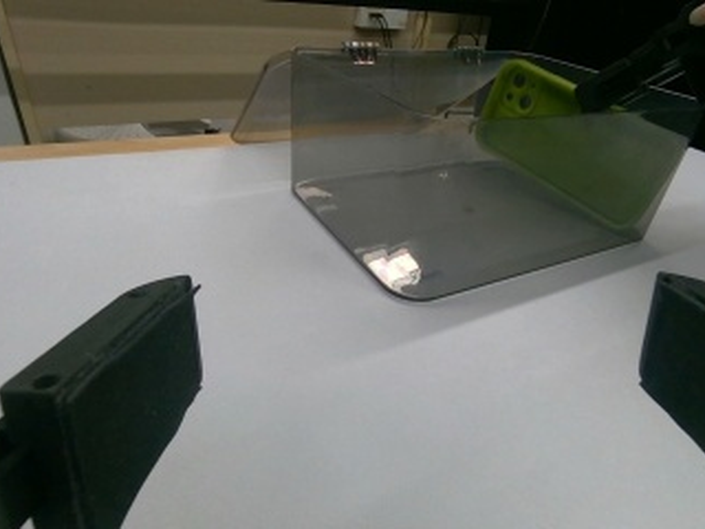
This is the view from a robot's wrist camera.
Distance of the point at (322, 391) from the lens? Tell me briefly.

Approximately 19.7 centimeters.

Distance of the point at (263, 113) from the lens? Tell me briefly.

Approximately 39.6 centimeters.

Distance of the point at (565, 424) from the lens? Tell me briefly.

Approximately 19.2 centimeters.

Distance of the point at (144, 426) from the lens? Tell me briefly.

Approximately 7.6 centimeters.

